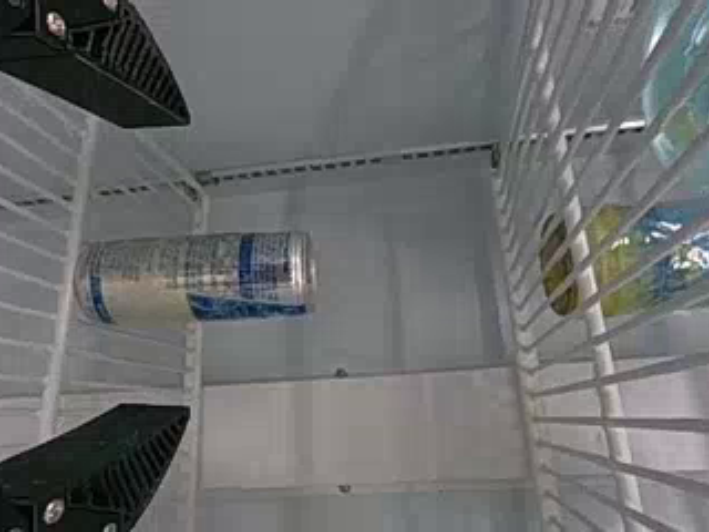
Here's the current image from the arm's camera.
Question: camera to the can located at x=196, y=278 distance pls
Use inches. Round it.
Answer: 11 inches

Question: How far from the camera would you say the surface at x=326, y=136 is? Use inches. Round it.
Answer: 16 inches

Question: Depth to the surface at x=340, y=408, please. Use inches. Round it.
Answer: 16 inches

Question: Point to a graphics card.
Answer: Can't see any graphics card

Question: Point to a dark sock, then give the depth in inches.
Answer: Can't see any dark sock

